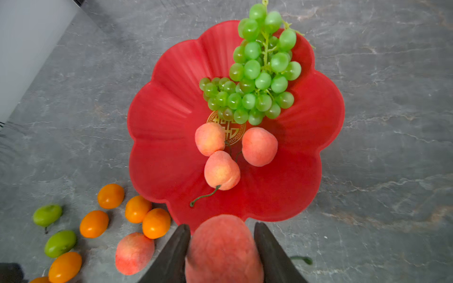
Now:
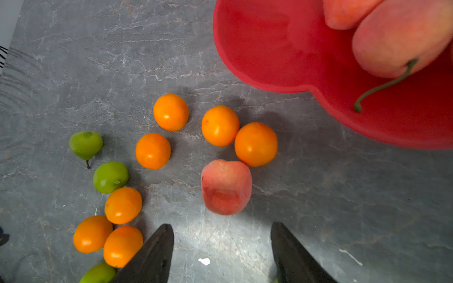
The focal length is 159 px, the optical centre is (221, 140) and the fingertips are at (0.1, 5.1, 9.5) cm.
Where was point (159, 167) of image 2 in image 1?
[96, 236]
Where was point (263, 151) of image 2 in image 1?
[158, 229]
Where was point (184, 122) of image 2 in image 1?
[119, 203]
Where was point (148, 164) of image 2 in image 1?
[87, 234]
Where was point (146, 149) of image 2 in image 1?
[87, 224]
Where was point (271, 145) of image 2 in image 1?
[163, 225]
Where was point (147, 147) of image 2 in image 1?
[89, 222]
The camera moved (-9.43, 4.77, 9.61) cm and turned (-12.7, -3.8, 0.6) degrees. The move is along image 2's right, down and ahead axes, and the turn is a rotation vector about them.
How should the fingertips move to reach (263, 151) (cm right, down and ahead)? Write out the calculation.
Match in image 1: (158, 229)
Lens distortion: small
Without the rotation = (158, 229) rotated by (12.7, 3.8, -0.6) degrees = (176, 186)
Disparity in x = 176 − 263 = -87 px
Pixels from centre = 176 − 221 = -45 px
Depth = (focal length × move right − pixels from centre × move ahead) / disparity = (159 × (-9.43) − (-45) × 9.61) / (-87) = (-1499.37 − (-432.45)) / (-87) = -1066.92 / (-87) = 12.3 cm
Right of the camera = (x − centre x) × depth / focal length = (263 − 221) × 12.3 / 159 = 3.2 cm
Down from the camera = (y − centre y) × depth / focal length = (151 − 140) × 12.3 / 159 = 0.9 cm
Offset = (right, down, depth) − fingertips = (3.2, 0.9, 12.3) − (0.1, 5.1, 9.5) = (3.1, -4.2, 2.8) cm
Is that point where the fingertips would close? no
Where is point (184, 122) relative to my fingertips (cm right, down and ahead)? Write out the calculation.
Match in image 1: (119, 203)
Lens distortion: small
Without the rotation = (119, 203) rotated by (12.7, 3.8, -0.6) degrees = (139, 164)
Disparity in x = 139 − 184 = -45 px
Pixels from centre = 139 − 221 = -82 px
Depth = (focal length × move right − pixels from centre × move ahead) / disparity = (159 × (-9.43) − (-82) × 9.61) / (-45) = (-1499.37 − (-788.02)) / (-45) = -711.35 / (-45) = 15.8 cm
Right of the camera = (x − centre x) × depth / focal length = (184 − 221) × 15.8 / 159 = -3.7 cm
Down from the camera = (y − centre y) × depth / focal length = (122 − 140) × 15.8 / 159 = -1.8 cm
Offset = (right, down, depth) − fingertips = (-3.7, -1.8, 15.8) − (0.1, 5.1, 9.5) = (-3.8, -6.9, 6.3) cm
Is that point where the fingertips would close? no
